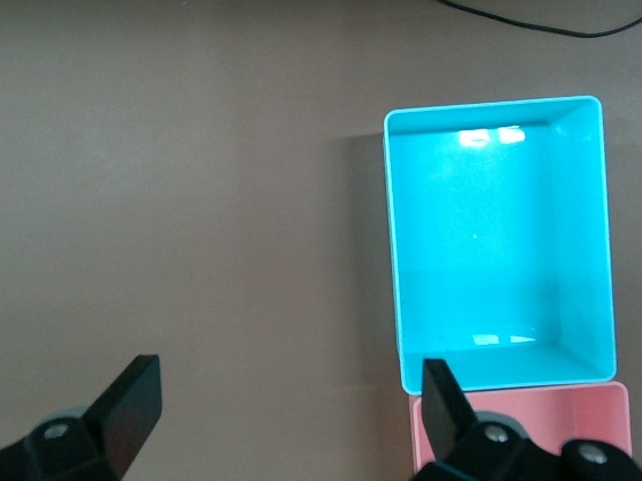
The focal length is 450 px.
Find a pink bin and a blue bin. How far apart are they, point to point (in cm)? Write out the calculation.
Pink bin: pixel (556, 414), depth ≈ 58.2 cm
Blue bin: pixel (499, 209), depth ≈ 58.9 cm
Difference across the image ≈ 28.0 cm
Depth difference = 58.9 − 58.2 = 0.7 cm
Straight-line distance = √(difference across the image² + depth difference²) = √(28.0² + 0.7²) = 28.0 cm
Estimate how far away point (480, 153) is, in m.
0.59
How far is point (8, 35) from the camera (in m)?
0.60
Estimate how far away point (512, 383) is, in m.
0.50
